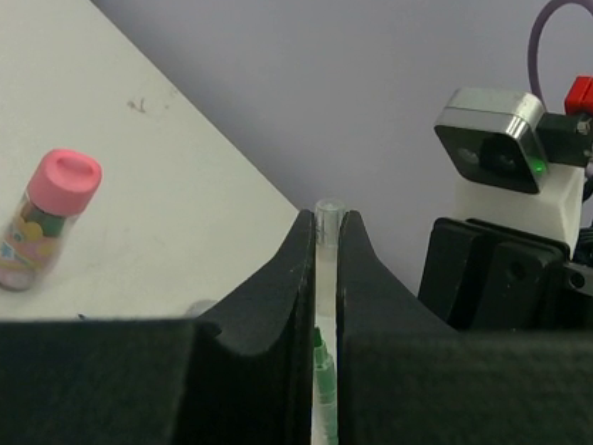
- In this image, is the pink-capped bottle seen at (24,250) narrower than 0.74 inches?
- no
